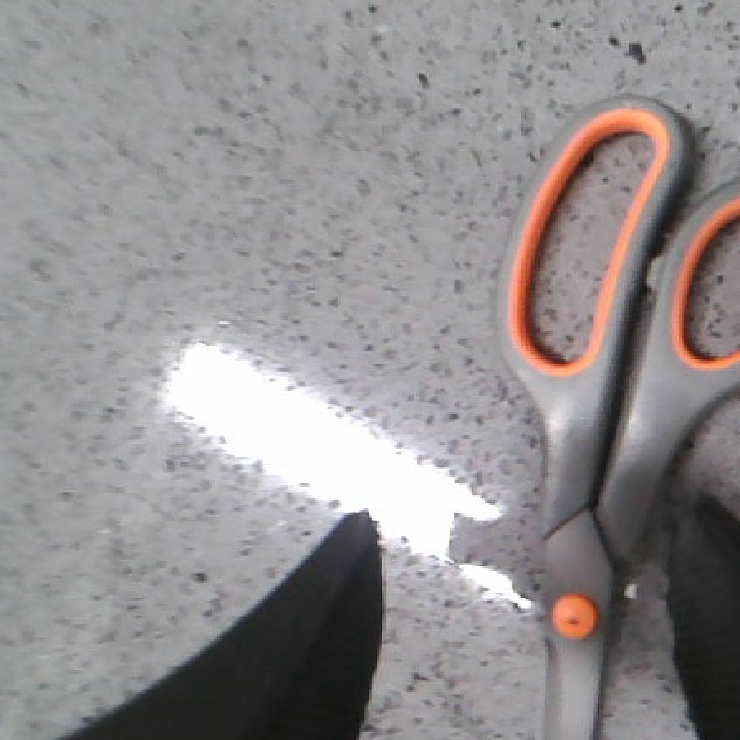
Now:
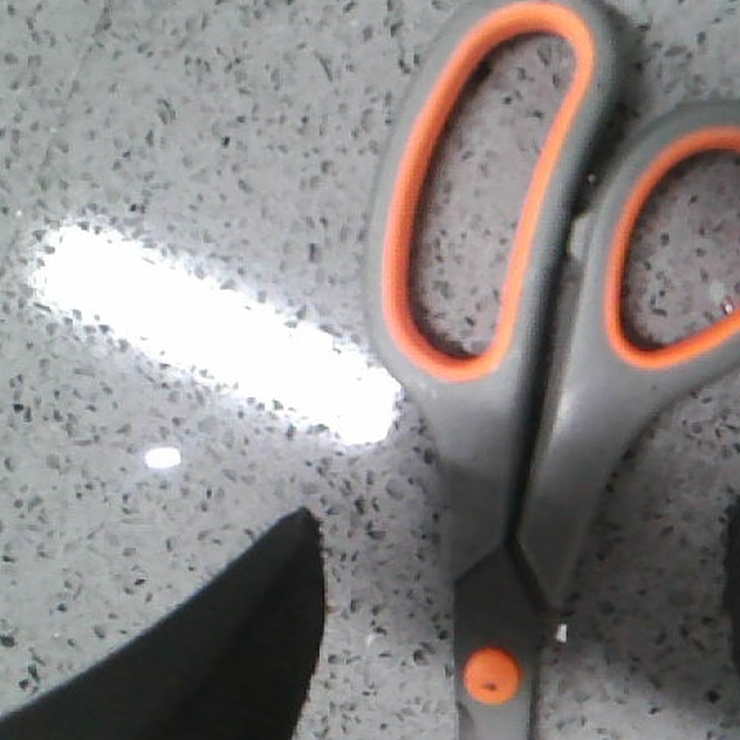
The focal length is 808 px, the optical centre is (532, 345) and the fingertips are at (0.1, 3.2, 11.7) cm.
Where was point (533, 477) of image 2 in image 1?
[613, 456]
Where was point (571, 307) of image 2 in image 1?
[647, 326]
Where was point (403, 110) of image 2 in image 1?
[530, 185]
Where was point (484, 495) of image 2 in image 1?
[575, 466]
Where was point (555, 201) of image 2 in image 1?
[637, 246]
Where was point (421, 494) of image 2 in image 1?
[526, 471]
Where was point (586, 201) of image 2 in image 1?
[661, 248]
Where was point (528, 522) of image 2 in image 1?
[608, 490]
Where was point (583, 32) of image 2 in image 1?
[661, 128]
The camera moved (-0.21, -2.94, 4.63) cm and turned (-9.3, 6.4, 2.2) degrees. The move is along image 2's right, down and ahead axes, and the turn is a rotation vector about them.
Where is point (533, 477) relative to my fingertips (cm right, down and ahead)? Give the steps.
Same point in image 1: (613, 456)
Lens distortion: small
With the camera's turn undone = (613, 456) rotated by (9.3, -6.4, -2.2) degrees = (524, 322)
Disparity in y = 322 - 477 = -155 px
Pixels from centre = 322 - 345 = -23 px
Depth = (focal length * move down - pixels from centre * move ahead) / disparity = (808 * (-2.94) - (-23) * 4.63) / (-155) = (-2375.52 - (-106.49)) / (-155) = -2269.03 / (-155) = 14.6 cm
Right of the camera = (x - centre x) * depth / focal length = (533 - 532) * 14.6 / 808 = 0.0 cm
Down from the camera = (y - centre y) * depth / focal length = (477 - 345) * 14.6 / 808 = 2.4 cm
From the fingertips = (right, down, depth) - fingertips = (0.0, 2.4, 14.6) - (0.1, 3.2, 11.7) = (-0.1, -0.8, 2.9) cm
Between the fingers? no
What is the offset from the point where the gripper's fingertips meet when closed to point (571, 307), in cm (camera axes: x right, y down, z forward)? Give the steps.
Same point in image 1: (647, 326)
Lens distortion: small
With the camera's turn undone = (647, 326) rotated by (9.3, -6.4, -2.2) degrees = (554, 191)
Disparity in y = 191 - 307 = -116 px
Pixels from centre = 191 - 345 = -154 px
Depth = (focal length * move down - pixels from centre * move ahead) / disparity = (808 * (-2.94) - (-154) * 4.63) / (-116) = (-2375.52 - (-713.02)) / (-116) = -1662.5 / (-116) = 14.3 cm
Right of the camera = (x - centre x) * depth / focal length = (571 - 532) * 14.3 / 808 = 0.7 cm
Down from the camera = (y - centre y) * depth / focal length = (307 - 345) * 14.3 / 808 = -0.7 cm
From the fingertips = (right, down, depth) - fingertips = (0.7, -0.7, 14.3) - (0.1, 3.2, 11.7) = (0.6, -3.9, 2.6) cm
Between the fingers? no
